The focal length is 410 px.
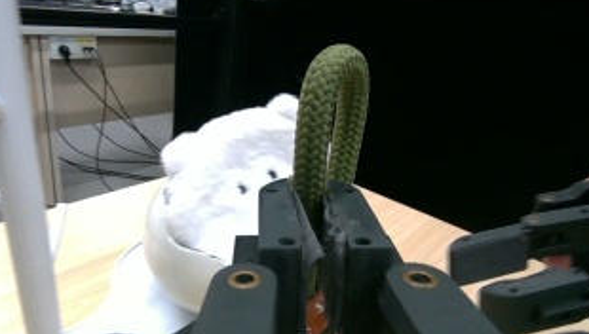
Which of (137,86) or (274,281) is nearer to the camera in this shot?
(274,281)

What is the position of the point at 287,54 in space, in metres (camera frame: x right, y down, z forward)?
(-0.024, -0.369, 1.363)

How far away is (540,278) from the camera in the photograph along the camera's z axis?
0.546 ft

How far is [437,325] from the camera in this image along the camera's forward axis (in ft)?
0.199

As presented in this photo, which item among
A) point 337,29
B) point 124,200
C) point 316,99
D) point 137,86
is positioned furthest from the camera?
point 137,86

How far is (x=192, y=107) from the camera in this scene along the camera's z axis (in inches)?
58.27

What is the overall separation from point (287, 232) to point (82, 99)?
1747 millimetres

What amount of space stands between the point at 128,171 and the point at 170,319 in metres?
1.859

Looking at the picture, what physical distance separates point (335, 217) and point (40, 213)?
18.6 cm

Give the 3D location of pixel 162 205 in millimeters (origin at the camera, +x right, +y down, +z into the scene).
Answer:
(-95, 28, 289)

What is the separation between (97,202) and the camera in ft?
1.587

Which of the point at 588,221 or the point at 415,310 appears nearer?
the point at 415,310

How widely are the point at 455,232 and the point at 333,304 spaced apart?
1.598ft

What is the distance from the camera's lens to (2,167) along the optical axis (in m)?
0.188

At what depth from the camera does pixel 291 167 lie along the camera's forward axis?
321 mm

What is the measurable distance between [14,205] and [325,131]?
7.07 inches

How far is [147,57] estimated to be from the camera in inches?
67.60

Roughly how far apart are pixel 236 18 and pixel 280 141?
1171mm

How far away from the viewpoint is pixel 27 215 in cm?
20.2

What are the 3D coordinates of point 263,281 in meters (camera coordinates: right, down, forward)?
(-0.005, 0.020, 0.070)

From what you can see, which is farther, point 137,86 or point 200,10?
point 137,86

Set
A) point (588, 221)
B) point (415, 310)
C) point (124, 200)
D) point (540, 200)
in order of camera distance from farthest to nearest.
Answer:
point (124, 200) → point (540, 200) → point (588, 221) → point (415, 310)

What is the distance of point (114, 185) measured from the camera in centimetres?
187.4
